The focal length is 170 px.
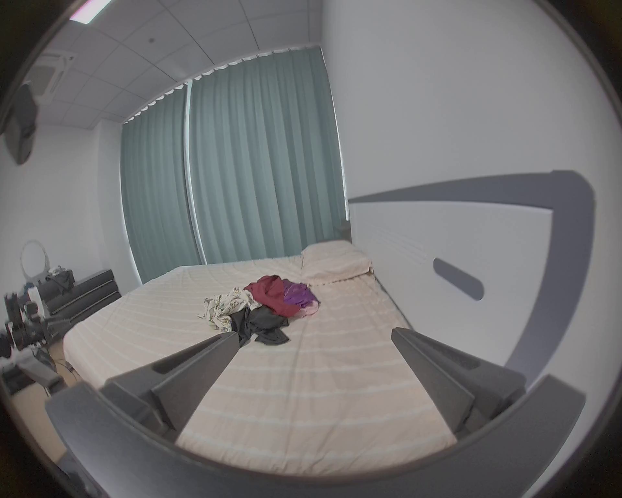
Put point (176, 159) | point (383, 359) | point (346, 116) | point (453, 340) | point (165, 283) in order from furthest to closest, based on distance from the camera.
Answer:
point (176, 159), point (165, 283), point (346, 116), point (383, 359), point (453, 340)

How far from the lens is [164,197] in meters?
1.750

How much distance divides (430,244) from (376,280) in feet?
1.716

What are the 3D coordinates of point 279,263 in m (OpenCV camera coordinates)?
(-0.265, 0.116, 1.408)

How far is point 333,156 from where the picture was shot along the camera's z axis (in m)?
1.648

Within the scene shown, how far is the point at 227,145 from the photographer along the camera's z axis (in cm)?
161.0

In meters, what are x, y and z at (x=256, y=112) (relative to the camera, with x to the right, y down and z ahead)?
(-0.610, -1.543, 1.510)

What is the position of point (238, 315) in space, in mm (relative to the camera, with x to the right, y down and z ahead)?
(-291, 271, 626)

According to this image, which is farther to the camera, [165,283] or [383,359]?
[165,283]

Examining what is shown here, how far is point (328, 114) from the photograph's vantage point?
4.939 feet

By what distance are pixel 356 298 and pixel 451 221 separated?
1.834 feet

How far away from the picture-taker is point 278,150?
163.2 centimetres

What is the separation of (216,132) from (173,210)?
113.3 cm

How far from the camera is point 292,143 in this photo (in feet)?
5.300

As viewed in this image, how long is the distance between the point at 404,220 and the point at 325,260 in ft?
1.904

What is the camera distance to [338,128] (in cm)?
140.0

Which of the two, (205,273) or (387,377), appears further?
(205,273)

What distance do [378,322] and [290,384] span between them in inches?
14.59

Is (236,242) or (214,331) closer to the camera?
(214,331)

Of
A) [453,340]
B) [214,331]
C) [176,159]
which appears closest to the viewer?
[453,340]

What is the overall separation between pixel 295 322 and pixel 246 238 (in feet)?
4.821

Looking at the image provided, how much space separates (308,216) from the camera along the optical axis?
183.6cm

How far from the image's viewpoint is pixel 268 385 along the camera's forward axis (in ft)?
1.205
